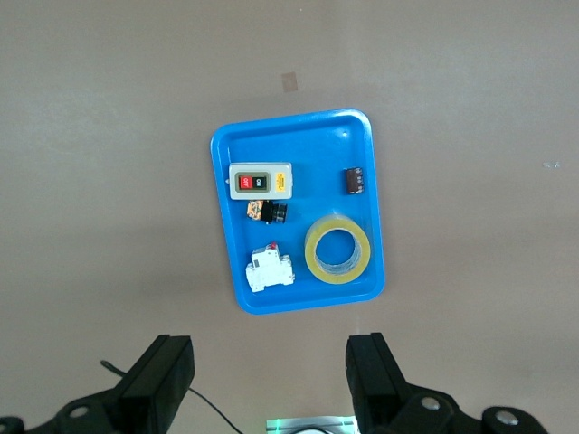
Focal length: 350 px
Query: what is distance of the spot at (9, 150) to the camera
In centimetres, please.
Result: Estimated at 59.5 cm.
Query: what depth is the spot at (215, 60) at
In centimetres, please.
Result: It's roughly 57.0 cm from the lens.
Query: Tell me the distance between the spot at (52, 172) and the spot at (522, 185). In centimetres, please.
Result: 82.5 cm or so.
Query: What's the distance between the spot at (56, 104) and the spot at (215, 60), in centimetres?
Result: The distance is about 27.8 cm.
